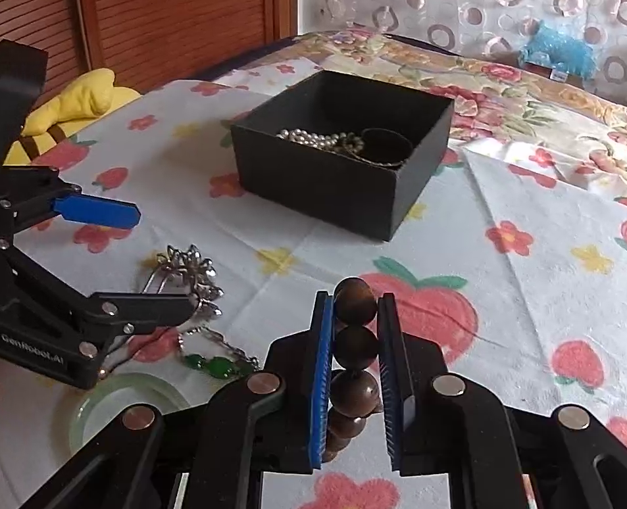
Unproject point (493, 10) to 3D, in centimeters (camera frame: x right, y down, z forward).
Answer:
(87.6, -119.1, 158.8)

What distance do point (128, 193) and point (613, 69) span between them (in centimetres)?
209.2

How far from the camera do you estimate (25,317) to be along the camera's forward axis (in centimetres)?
12.5

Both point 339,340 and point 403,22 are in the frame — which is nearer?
point 339,340

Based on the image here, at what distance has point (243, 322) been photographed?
0.23 meters

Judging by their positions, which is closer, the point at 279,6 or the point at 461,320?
the point at 461,320

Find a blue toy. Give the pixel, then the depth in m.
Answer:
[558,46], 1.490 m

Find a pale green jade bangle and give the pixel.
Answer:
[81,410]

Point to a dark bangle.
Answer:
(386, 148)

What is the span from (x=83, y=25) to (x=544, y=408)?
41.03 inches

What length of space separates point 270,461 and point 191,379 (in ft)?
0.47

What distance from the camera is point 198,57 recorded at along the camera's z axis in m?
1.08

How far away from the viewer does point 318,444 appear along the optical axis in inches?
2.86

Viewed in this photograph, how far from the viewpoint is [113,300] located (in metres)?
0.16

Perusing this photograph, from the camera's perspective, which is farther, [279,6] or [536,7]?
[536,7]

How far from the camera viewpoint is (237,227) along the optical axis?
0.917ft

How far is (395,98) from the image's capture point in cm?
31.7

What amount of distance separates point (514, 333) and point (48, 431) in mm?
267

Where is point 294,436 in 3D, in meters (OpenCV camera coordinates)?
(-0.004, 0.036, 0.074)

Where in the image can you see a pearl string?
(312, 138)

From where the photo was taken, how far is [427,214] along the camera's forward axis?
0.28 m
